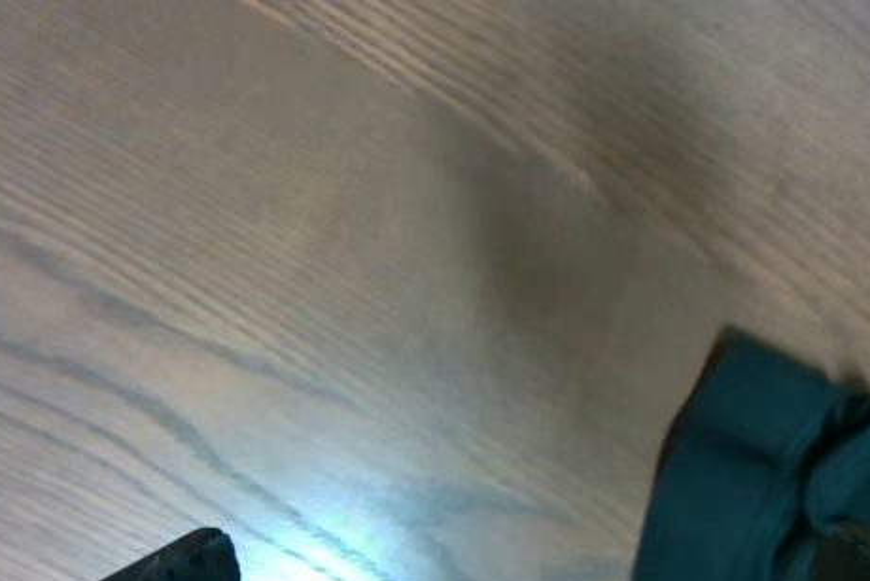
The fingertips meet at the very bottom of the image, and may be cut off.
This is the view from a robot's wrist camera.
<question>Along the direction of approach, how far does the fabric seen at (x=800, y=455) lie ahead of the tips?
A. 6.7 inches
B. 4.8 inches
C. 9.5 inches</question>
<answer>C</answer>
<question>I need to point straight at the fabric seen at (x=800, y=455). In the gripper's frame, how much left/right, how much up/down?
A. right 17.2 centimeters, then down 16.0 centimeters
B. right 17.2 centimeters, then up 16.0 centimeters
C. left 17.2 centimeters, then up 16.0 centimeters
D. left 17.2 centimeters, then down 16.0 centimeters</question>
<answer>A</answer>
